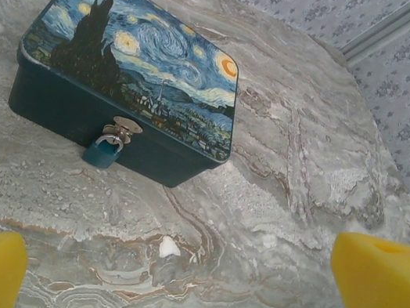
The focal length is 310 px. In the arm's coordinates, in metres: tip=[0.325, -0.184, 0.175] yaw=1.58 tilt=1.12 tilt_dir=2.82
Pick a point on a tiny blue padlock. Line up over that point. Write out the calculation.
Tiny blue padlock: at (101, 151)
Going straight down, the gripper lands at: (48, 294)
Gap right in the image ≈ 0.014 m
Gap up in the image ≈ 0.102 m
Image right, in the arm's axes = (cos(yaw), sin(yaw)) = (cos(1.58), sin(1.58)) = (-0.009, 1.000)
Image up, in the arm's axes = (-sin(yaw), cos(yaw)) = (-1.000, -0.009)
Move = gap right * image right + gap up * image up = 0.014 * (-0.009, 1.000) + 0.102 * (-1.000, -0.009) = (-0.102, 0.013) m
Goal = tip + move = (0.325, -0.184) + (-0.102, 0.013) = (0.223, -0.171) m
Distance to move = sqrt((-0.102)^2 + 0.013^2) = 0.103 m
Lined up already (within 0.02 m)? 0.103 >= 0.02, so no
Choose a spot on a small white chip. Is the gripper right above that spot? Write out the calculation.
Small white chip: at (169, 246)
Going straight down, the gripper lands at: (48, 294)
Gap right in the image ≈ 0.094 m
Gap up in the image ≈ 0.043 m
Image right, in the arm's axes = (cos(yaw), sin(yaw)) = (cos(1.58), sin(1.58)) = (-0.009, 1.000)
Image up, in the arm's axes = (-sin(yaw), cos(yaw)) = (-1.000, -0.009)
Move = gap right * image right + gap up * image up = 0.094 * (-0.009, 1.000) + 0.043 * (-1.000, -0.009) = (-0.044, 0.094) m
Goal = tip + move = (0.325, -0.184) + (-0.044, 0.094) = (0.281, -0.090) m
Distance to move = sqrt((-0.044)^2 + 0.094^2) = 0.104 m
Lined up (within 0.02 m)? 0.104 >= 0.02, so no
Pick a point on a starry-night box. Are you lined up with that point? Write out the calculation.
Starry-night box: at (142, 55)
Going straight down, the gripper lands at: (48, 294)
Gap right in the image ≈ 0.019 m
Gap up in the image ≈ 0.165 m
Image right, in the arm's axes = (cos(yaw), sin(yaw)) = (cos(1.58), sin(1.58)) = (-0.009, 1.000)
Image up, in the arm's axes = (-sin(yaw), cos(yaw)) = (-1.000, -0.009)
Move = gap right * image right + gap up * image up = 0.019 * (-0.009, 1.000) + 0.165 * (-1.000, -0.009) = (-0.165, 0.018) m
Goal = tip + move = (0.325, -0.184) + (-0.165, 0.018) = (0.160, -0.166) m
Distance to move = sqrt((-0.165)^2 + 0.018^2) = 0.166 m
Lined up (within 0.02 m)? 0.166 >= 0.02, so no
